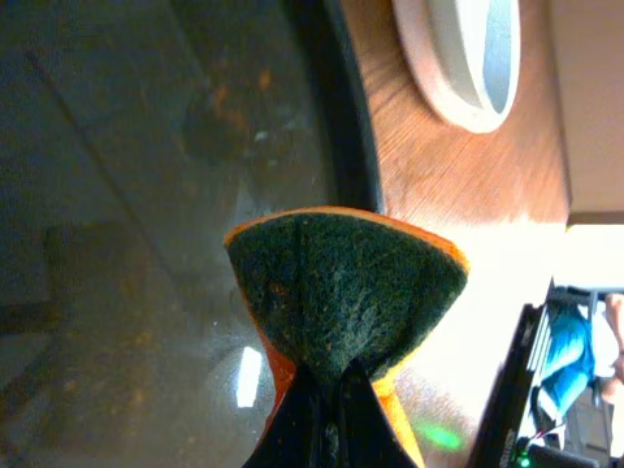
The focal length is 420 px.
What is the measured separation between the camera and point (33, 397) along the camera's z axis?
0.379 ft

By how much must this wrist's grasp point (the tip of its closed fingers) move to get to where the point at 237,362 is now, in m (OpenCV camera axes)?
(-0.033, 0.016, 0.071)

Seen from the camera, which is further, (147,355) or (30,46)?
(147,355)

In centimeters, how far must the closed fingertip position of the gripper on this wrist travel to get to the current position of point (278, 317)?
2.0

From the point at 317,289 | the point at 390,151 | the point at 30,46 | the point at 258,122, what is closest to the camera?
the point at 317,289

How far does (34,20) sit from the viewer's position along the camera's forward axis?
11.7 centimetres

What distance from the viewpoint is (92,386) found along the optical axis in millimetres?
127

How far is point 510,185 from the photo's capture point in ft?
1.458

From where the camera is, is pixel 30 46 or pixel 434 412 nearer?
pixel 30 46

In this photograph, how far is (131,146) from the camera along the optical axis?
137 millimetres

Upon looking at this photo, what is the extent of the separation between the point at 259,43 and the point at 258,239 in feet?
0.374

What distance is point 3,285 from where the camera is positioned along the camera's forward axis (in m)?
0.111

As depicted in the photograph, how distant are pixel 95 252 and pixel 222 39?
9.2 centimetres

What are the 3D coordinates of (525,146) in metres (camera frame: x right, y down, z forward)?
(0.259, -0.106, 0.496)

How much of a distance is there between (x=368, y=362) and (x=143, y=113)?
107 mm

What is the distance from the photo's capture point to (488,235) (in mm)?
390

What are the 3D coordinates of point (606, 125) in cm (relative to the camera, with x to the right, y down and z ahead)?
(46.1, -17.0, 63.2)

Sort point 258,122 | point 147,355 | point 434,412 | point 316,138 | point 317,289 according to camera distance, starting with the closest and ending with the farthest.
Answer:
point 317,289
point 147,355
point 258,122
point 316,138
point 434,412

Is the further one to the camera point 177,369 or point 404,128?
point 404,128

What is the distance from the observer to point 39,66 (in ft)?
0.387

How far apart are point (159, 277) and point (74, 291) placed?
0.085 ft

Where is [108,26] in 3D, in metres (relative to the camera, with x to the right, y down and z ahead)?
(-0.062, -0.064, 0.132)

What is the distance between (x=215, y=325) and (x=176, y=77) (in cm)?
9.0

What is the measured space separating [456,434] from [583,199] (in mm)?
571

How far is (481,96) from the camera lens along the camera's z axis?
280 millimetres

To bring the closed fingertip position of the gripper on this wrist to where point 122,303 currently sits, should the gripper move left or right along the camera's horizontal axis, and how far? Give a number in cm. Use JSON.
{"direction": "left", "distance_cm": 6.3}

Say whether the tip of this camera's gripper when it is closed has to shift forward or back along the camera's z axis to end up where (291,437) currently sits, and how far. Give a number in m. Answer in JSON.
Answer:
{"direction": "back", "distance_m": 0.031}
